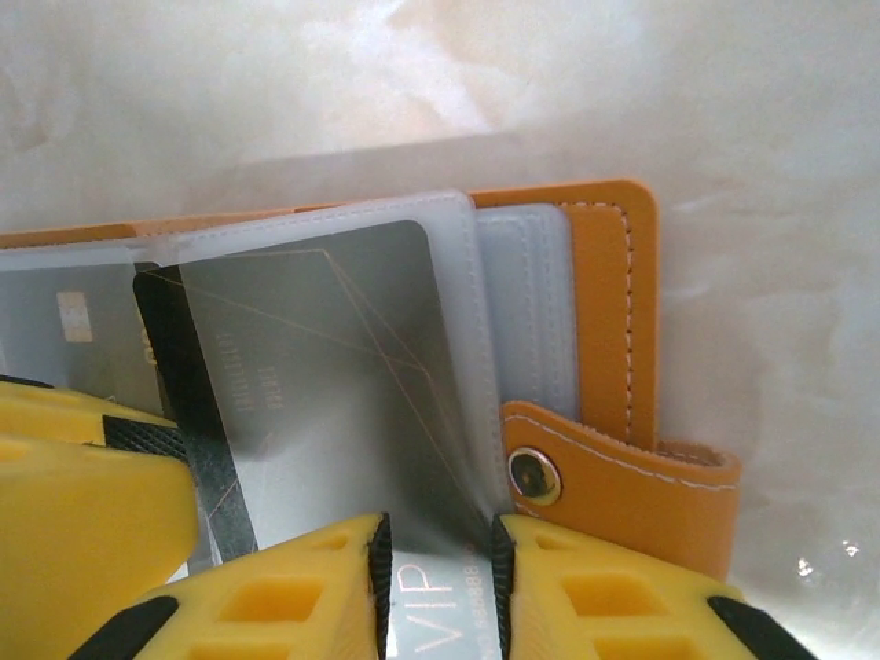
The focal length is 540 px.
What is the projected distance from the fingertips to the grey card @ column 332, row 371 along the approach direction (cm)? Digits only.
Answer: 1.3
What left-right and up-down translation of the end effector aligns it with the grey card @ column 332, row 371, leaving depth alone (cm)? Digits only. Use signs: + is right and down.
Answer: -1.9, -2.6
Is the white card @ column 437, row 626 within a radius of 0.9 centimeters around the gripper fingertips?
Answer: No.
